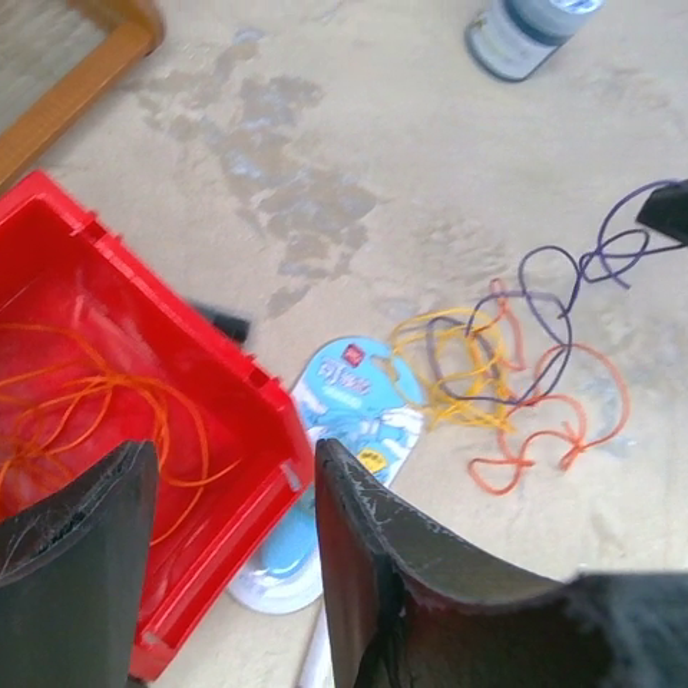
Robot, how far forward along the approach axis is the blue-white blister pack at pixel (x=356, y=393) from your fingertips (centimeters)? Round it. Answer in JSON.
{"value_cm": 15}
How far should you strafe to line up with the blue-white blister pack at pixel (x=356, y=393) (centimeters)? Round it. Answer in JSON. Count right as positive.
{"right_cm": 6}
